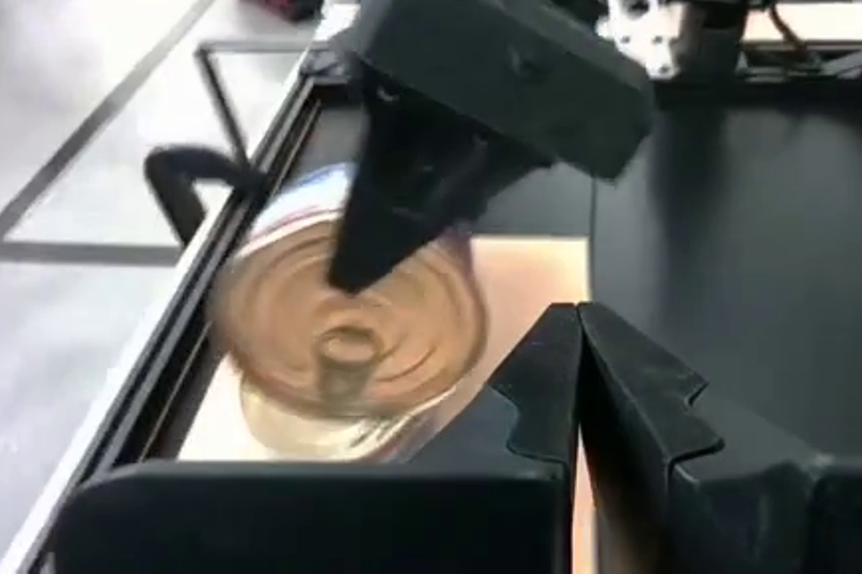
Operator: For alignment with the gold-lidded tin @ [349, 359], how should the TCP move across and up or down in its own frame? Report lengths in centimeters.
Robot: The gripper should go 6.6 centimeters left and 5.5 centimeters down.
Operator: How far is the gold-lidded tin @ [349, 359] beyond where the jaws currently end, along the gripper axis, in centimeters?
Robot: Roughly 8.2 centimeters ahead of the tips.
